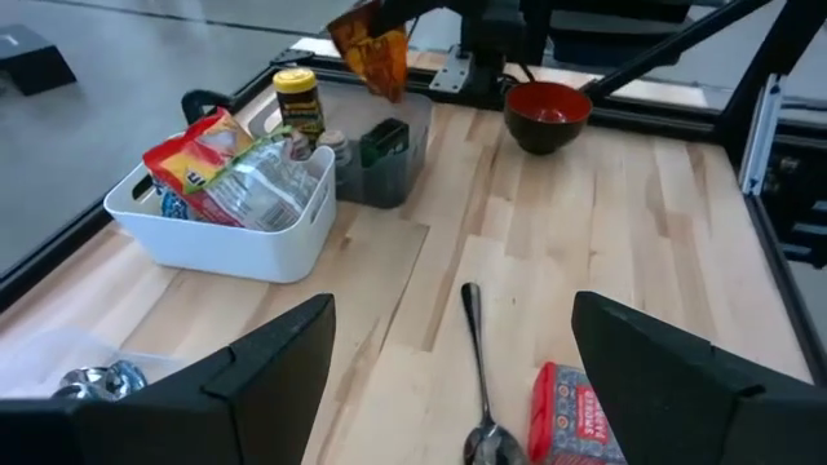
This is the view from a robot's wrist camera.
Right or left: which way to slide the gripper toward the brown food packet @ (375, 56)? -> left
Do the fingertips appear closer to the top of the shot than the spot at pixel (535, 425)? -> yes
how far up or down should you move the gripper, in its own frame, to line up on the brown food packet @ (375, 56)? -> up: 8.3 centimeters
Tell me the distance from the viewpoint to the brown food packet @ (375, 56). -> approximately 42.3 centimeters
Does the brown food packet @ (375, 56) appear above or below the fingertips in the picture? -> above
